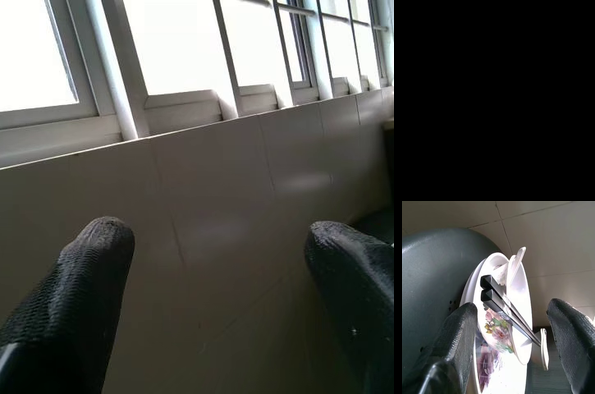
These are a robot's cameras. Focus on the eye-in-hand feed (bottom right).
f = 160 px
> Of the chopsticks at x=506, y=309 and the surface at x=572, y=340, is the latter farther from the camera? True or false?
False
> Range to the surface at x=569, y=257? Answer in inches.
16.4 inches
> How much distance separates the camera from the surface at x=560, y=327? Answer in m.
0.084 meters
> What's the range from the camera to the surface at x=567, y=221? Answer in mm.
336 millimeters
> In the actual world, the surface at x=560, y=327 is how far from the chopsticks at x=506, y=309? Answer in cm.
7.2 centimeters
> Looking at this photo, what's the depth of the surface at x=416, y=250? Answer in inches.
5.5 inches
